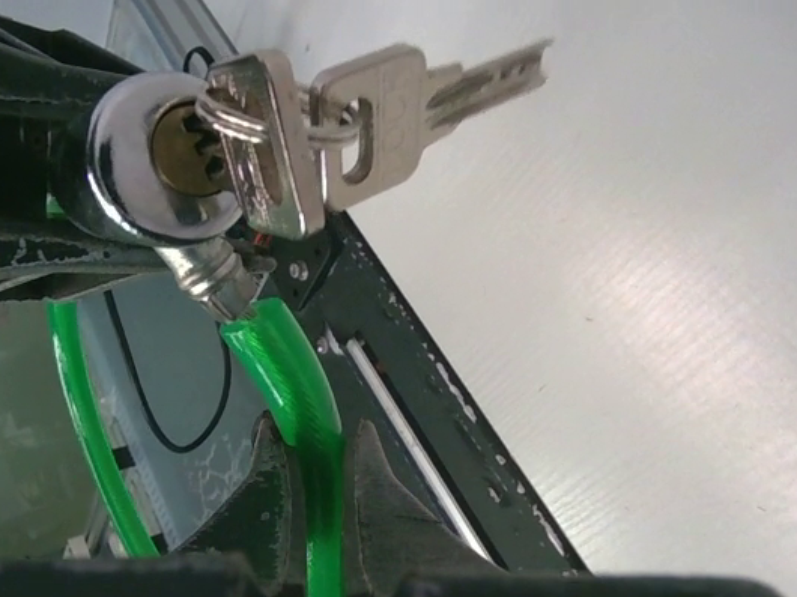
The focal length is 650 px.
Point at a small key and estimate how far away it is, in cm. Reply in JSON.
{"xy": [251, 80], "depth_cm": 8.7}
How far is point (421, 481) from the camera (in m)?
0.392
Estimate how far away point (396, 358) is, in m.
0.394
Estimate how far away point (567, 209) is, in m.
0.289
